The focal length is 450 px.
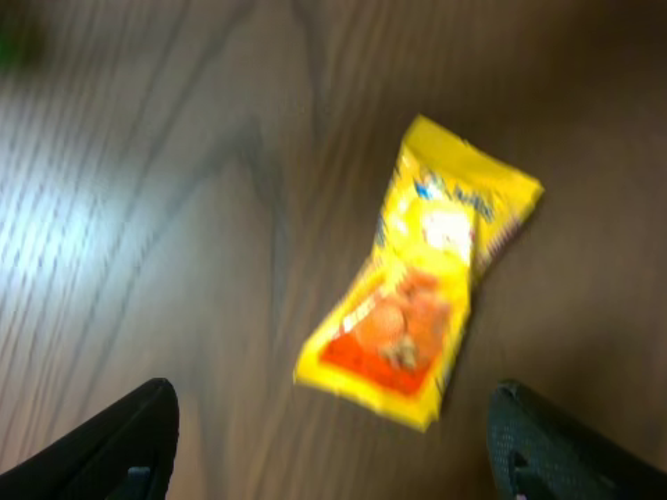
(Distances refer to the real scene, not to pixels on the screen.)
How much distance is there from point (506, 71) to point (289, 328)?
0.543 feet

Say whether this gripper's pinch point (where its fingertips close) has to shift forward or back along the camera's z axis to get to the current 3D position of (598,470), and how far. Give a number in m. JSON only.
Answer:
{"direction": "back", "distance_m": 0.032}

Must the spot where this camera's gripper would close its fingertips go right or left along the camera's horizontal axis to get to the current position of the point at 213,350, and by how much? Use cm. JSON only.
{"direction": "left", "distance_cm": 5.5}

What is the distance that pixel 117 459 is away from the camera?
6.9cm

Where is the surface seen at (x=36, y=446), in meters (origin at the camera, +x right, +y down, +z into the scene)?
(-0.138, 0.091, 0.206)

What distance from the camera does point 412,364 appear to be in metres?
0.192

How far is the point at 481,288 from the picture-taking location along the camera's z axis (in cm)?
21.8

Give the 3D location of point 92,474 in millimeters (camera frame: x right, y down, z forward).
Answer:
(-34, 31, 62)

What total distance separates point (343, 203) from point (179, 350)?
4.11 inches

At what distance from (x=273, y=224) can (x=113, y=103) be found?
98mm

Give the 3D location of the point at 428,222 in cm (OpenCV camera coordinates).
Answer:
(4.0, -1.2, 19.2)

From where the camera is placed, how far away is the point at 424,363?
192 millimetres

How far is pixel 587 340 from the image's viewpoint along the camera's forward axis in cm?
21.8

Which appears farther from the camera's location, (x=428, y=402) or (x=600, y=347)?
(x=600, y=347)

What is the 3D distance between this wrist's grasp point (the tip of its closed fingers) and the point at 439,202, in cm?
12.1

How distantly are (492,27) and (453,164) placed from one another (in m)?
0.084

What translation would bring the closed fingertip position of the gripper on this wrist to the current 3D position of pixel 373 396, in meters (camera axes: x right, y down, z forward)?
(0.019, 0.030, 0.103)

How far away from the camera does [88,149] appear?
215mm

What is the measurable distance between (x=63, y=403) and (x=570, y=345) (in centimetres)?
24.2

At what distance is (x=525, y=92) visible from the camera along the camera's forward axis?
22.4 cm

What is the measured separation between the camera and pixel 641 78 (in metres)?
0.227

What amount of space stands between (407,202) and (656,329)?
141mm

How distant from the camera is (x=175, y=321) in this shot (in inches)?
8.33

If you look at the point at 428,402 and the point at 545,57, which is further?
the point at 545,57
